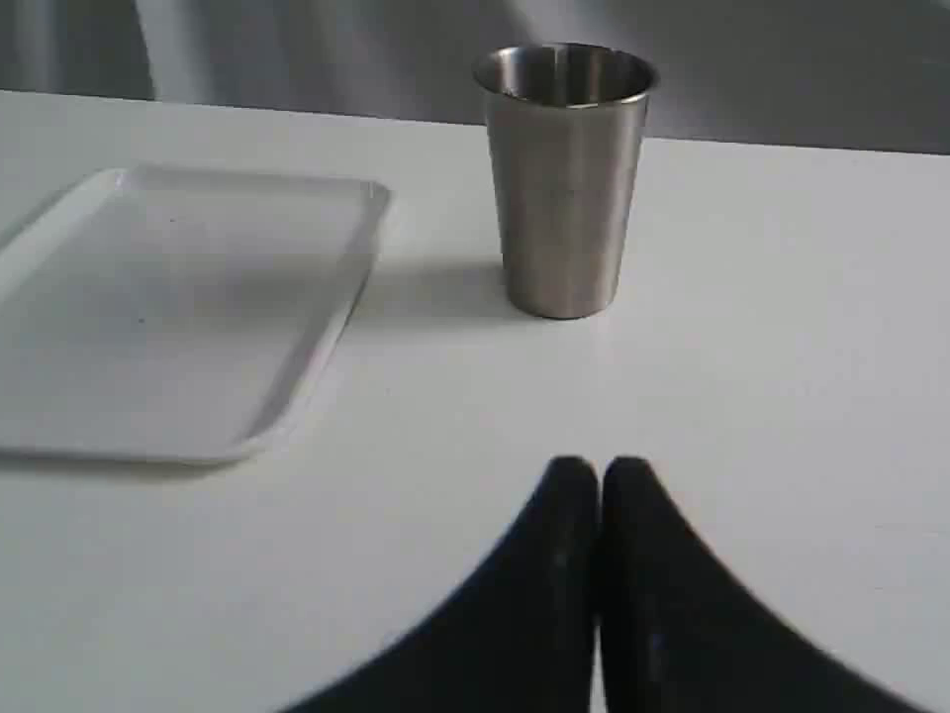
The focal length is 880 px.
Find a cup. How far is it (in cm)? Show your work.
Pixel: (562, 187)
Endpoints: (560, 43), (601, 310)
Size in pixels = √((601 - 560)² + (310 - 43)²) = 270 px
Actual size ≈ 13.8 cm
Distance = focal length · actual size / size in pixels = 880 · 13.8 / 270 = 45.0 cm
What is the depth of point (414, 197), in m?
0.584
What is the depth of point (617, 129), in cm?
39.9
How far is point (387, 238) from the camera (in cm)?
53.5
